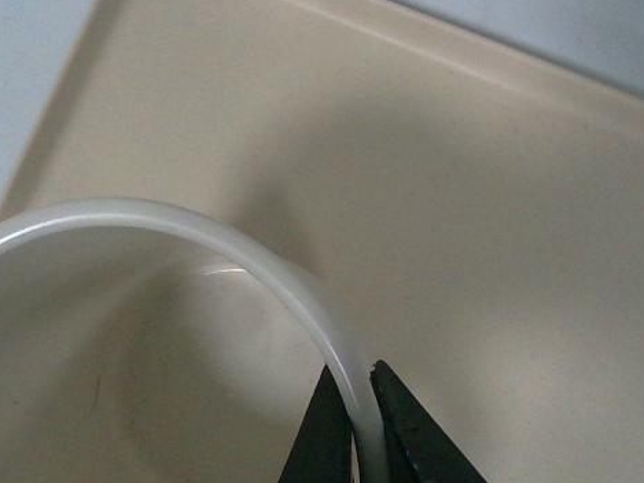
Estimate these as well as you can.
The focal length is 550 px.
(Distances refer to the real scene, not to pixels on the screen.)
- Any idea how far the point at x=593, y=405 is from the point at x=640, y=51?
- 122 millimeters
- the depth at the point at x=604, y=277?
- 186 millimeters
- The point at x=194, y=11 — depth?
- 207 millimeters
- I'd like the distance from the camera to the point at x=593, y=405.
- 182 millimeters
